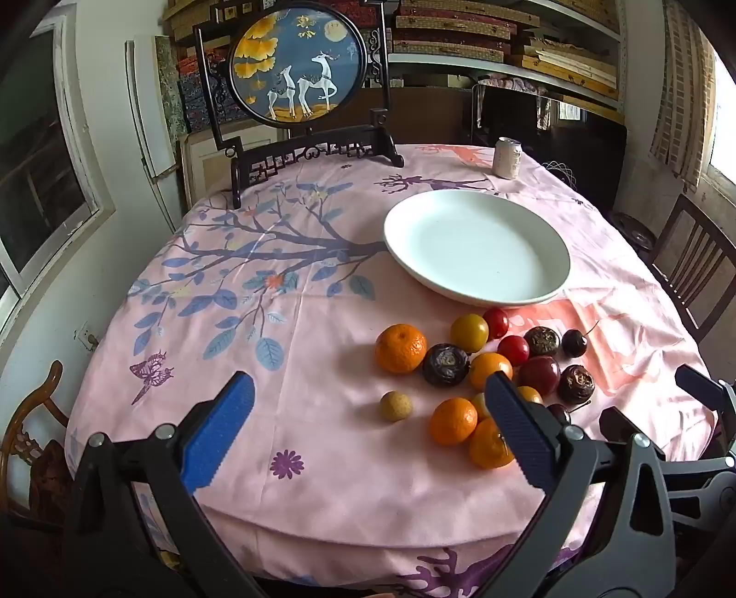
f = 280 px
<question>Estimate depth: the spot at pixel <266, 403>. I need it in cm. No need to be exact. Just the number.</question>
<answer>22</answer>
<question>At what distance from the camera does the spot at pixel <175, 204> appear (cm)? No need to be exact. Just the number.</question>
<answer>126</answer>
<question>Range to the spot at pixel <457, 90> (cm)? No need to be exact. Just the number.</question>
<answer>100</answer>
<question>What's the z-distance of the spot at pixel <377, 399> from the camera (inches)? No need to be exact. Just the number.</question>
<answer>9</answer>
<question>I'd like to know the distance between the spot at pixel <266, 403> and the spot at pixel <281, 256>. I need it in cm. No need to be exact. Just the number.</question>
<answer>21</answer>
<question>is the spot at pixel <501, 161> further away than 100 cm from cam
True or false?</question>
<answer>false</answer>
